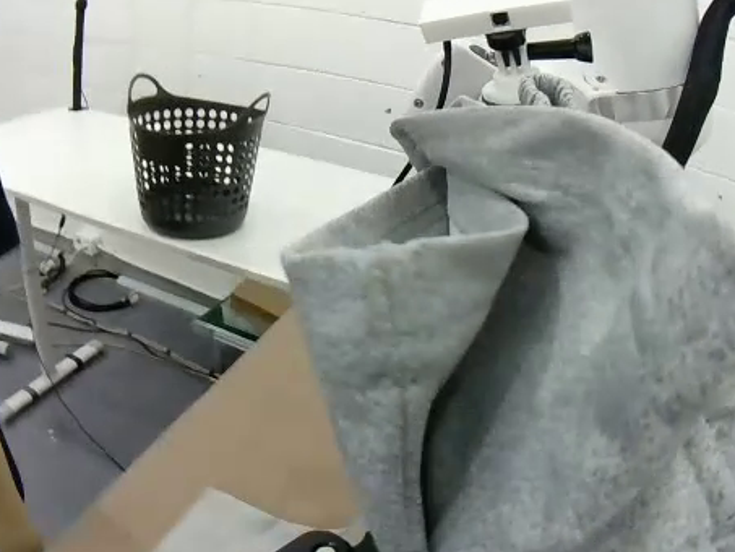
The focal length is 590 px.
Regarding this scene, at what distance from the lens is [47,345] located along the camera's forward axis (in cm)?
174.0

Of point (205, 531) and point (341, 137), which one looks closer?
point (205, 531)

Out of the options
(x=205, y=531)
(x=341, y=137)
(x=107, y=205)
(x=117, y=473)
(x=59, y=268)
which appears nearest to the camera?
(x=205, y=531)

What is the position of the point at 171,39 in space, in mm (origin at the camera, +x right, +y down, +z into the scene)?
(-708, -853, 1921)

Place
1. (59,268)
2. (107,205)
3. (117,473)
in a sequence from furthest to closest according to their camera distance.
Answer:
(59,268) > (117,473) > (107,205)

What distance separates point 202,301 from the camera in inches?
91.92

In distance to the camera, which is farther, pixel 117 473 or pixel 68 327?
pixel 68 327

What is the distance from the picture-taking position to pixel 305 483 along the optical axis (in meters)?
0.534

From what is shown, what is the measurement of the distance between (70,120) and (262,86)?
661mm

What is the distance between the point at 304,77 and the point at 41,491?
1515mm

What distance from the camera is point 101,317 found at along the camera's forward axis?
7.184 ft

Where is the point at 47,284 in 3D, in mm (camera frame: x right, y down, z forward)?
(-1393, 39, 2300)

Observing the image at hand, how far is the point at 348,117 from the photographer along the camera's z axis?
6.007 feet

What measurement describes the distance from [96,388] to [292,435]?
1534mm

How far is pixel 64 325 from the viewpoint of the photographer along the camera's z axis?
2.093m

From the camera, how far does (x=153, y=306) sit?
2.325m

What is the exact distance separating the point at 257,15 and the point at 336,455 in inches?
64.71

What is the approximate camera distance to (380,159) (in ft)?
6.076

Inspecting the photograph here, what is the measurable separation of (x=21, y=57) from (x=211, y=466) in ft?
8.147

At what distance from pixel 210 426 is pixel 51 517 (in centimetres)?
118.8

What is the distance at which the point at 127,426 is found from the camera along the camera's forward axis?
1.731 metres

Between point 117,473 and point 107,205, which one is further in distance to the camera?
point 117,473

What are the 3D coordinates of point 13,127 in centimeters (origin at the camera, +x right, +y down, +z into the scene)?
(-97.1, -40.9, 137.4)
